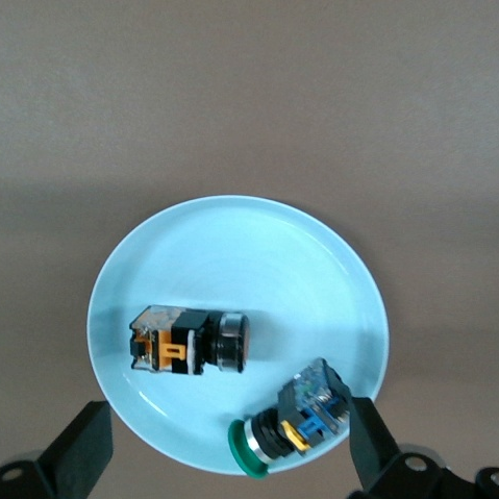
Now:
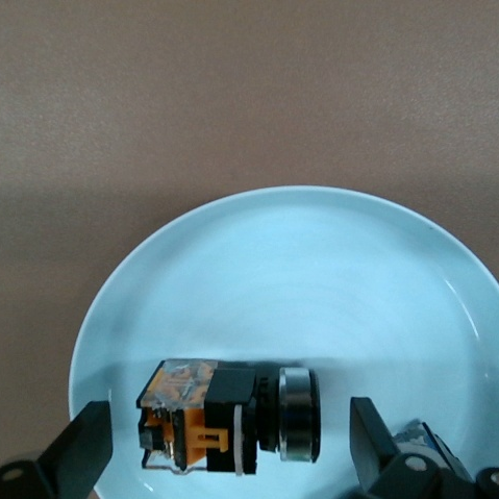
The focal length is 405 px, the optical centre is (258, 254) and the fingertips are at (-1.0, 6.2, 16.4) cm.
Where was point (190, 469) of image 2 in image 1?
[161, 370]
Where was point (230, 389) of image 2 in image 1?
[189, 321]
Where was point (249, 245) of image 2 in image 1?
[209, 231]
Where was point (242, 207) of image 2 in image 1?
[205, 206]
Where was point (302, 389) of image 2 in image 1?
[235, 326]
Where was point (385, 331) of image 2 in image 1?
[299, 294]
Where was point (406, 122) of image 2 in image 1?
[314, 155]
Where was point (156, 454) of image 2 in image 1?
[140, 360]
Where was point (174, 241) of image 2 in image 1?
[158, 227]
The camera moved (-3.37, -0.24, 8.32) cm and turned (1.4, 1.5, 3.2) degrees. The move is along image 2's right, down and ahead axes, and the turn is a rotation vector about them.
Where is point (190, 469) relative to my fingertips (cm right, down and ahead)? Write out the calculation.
In image 1: (161, 370)
Lens distortion: small
Corrected for the turn = (161, 370) rotated by (-1.4, -1.5, -3.2) degrees = (156, 387)
Parallax in y = 387 − 469 = -82 px
Pixels from centre = 387 − 254 = 133 px
Depth = (focal length × move down − pixels from centre × move ahead) ÷ parallax = (405 × (-0.24) − 133 × 8.32) ÷ (-82) = (-97.2 − 1106.56) ÷ (-82) = -1203.76 ÷ (-82) = 14.7 cm
Right of the camera = (x − centre x) × depth ÷ focal length = (190 − 258) × 14.7 ÷ 405 = -2.5 cm
Down from the camera = (y − centre y) × depth ÷ focal length = (469 − 254) × 14.7 ÷ 405 = 7.8 cm
From the fingertips = (right, down, depth) − fingertips = (-2.5, 7.8, 14.7) − (-1.0, 6.2, 16.4) = (-1.5, 1.6, -1.7) cm
Between the fingers? maybe
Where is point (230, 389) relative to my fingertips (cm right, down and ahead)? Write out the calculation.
In image 1: (189, 321)
Lens distortion: small
Corrected for the turn = (189, 321) rotated by (-1.4, -1.5, -3.2) degrees = (182, 336)
Parallax in y = 336 − 389 = -53 px
Pixels from centre = 336 − 254 = 82 px
Depth = (focal length × move down − pixels from centre × move ahead) ÷ parallax = (405 × (-0.24) − 82 × 8.32) ÷ (-53) = (-97.2 − 682.24) ÷ (-53) = -779.44 ÷ (-53) = 14.7 cm
Right of the camera = (x − centre x) × depth ÷ focal length = (230 − 258) × 14.7 ÷ 405 = -1.0 cm
Down from the camera = (y − centre y) × depth ÷ focal length = (389 − 254) × 14.7 ÷ 405 = 4.9 cm
From the fingertips = (right, down, depth) − fingertips = (-1.0, 4.9, 14.7) − (-1.0, 6.2, 16.4) = (0.0, -1.3, -1.7) cm
Between the fingers? maybe
